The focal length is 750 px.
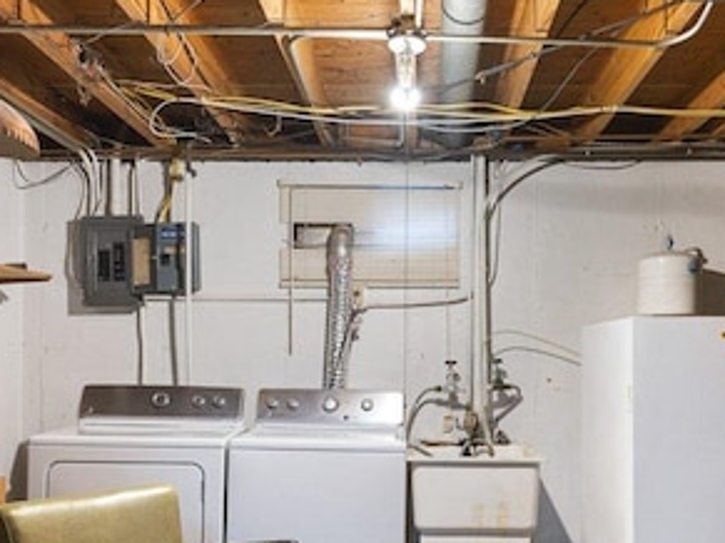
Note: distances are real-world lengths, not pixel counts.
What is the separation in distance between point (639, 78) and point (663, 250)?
1.11m

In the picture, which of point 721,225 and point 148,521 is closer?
point 148,521

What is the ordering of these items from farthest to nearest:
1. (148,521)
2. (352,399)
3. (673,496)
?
1. (352,399)
2. (673,496)
3. (148,521)

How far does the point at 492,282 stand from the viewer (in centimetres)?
359

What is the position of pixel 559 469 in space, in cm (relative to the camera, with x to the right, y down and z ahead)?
(93, 94, 342)

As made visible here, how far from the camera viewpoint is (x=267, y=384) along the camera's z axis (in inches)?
140

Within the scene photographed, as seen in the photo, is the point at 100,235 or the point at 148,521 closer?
the point at 148,521

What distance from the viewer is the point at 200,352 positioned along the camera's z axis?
3614 millimetres

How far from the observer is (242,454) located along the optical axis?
2.75 m

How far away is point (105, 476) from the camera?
109 inches

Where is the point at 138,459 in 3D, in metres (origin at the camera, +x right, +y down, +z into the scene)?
(-0.83, 0.71, 2.77)

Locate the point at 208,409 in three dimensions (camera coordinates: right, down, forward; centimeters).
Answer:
(-67, 62, 328)

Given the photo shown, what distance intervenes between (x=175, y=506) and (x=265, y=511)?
85cm

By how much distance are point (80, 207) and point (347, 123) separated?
1.43 meters

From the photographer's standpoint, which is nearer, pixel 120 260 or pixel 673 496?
pixel 673 496

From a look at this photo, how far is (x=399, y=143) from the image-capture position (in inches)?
141

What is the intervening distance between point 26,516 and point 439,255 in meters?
2.37

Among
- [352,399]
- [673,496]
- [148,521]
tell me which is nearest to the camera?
[148,521]

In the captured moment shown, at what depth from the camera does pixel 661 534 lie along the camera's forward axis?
265cm

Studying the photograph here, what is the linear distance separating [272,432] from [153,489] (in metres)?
1.19

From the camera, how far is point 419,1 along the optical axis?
2.17 metres

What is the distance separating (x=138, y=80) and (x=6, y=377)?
58.2 inches

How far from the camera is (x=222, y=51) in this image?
9.85ft
